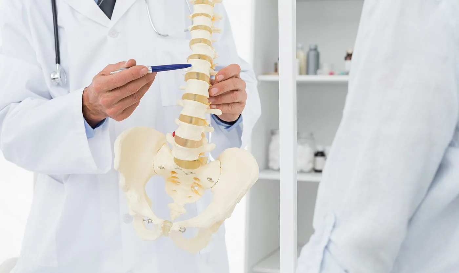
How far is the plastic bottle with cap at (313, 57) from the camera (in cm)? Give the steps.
Edge pixels: (313, 45), (312, 74)
True size ≈ 11.5 cm
Size in pixels = √((313 − 312)² + (74 − 45)²) = 29 px
Focal length ≈ 400 px
Distance from the camera = focal length × true size / size in pixels = 400 × 11.5 / 29 = 158.6 cm
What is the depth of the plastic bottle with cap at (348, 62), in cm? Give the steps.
Edge pixels: (349, 49), (346, 74)
True size ≈ 9.3 cm
Size in pixels = √((349 − 346)² + (74 − 49)²) = 25 px
Distance from the camera = focal length × true size / size in pixels = 400 × 9.3 / 25 = 148.8 cm
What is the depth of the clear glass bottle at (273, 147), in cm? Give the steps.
Edge pixels: (273, 129), (273, 170)
True size ≈ 15.5 cm
Size in pixels = 170 − 129 = 41 px
Distance from the camera = focal length × true size / size in pixels = 400 × 15.5 / 41 = 151.2 cm
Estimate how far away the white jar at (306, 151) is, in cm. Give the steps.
Edge pixels: (306, 132), (304, 172)
True size ≈ 15.0 cm
Size in pixels = √((306 − 304)² + (172 − 132)²) = 40 px
Distance from the camera = focal length × true size / size in pixels = 400 × 15.0 / 40 = 150.0 cm
